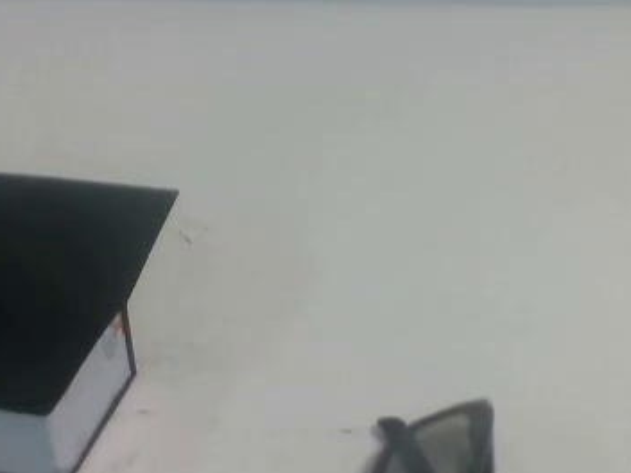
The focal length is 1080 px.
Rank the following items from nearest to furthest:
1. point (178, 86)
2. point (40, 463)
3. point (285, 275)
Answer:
point (40, 463)
point (285, 275)
point (178, 86)

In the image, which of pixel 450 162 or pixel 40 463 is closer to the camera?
pixel 40 463

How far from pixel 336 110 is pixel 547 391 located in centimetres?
27.9

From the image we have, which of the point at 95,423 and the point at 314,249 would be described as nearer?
the point at 95,423

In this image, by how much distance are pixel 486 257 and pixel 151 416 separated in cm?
18.0

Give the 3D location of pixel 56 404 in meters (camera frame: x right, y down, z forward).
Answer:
(-0.090, 0.059, 0.378)

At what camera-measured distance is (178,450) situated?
410 millimetres

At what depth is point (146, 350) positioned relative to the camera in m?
0.47

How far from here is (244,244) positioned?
21.03 inches

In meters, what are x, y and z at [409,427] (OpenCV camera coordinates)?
(0.036, 0.073, 0.414)

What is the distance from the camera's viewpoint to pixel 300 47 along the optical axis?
0.74 m

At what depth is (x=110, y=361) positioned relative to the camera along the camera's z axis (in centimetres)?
42.2

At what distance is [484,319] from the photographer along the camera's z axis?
1.543ft

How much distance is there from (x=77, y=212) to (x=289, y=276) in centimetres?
10.2

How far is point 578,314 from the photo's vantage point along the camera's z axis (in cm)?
46.9

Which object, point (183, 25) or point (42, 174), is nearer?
point (42, 174)

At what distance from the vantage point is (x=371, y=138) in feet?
2.04

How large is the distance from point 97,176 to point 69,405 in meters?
0.23

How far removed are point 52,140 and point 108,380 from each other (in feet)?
0.84

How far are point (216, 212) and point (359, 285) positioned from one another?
0.10m

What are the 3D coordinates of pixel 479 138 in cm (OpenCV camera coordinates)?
(9.2, -5.5, 61.5)

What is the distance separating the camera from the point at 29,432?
0.38 metres

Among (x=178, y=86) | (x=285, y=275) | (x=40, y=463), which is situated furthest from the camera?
(x=178, y=86)
